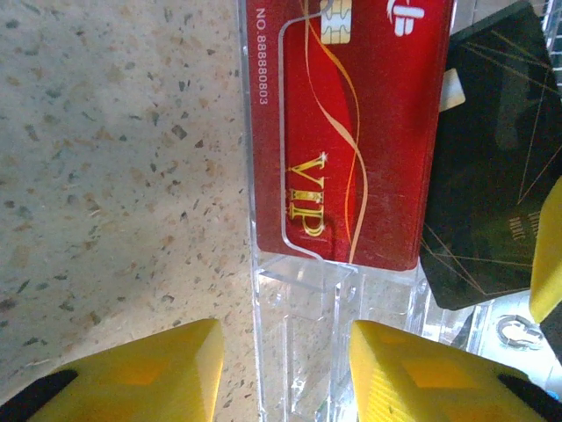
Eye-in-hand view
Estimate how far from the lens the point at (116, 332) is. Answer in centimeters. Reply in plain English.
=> From where the picture was taken, the point at (116, 332) is about 10 cm away.
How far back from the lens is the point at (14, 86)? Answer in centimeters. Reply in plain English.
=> The range from the camera to the point at (14, 86) is 7 cm.
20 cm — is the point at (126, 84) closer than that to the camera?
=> yes
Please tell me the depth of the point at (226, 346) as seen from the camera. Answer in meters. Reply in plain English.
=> The point at (226, 346) has a depth from the camera of 0.13 m.
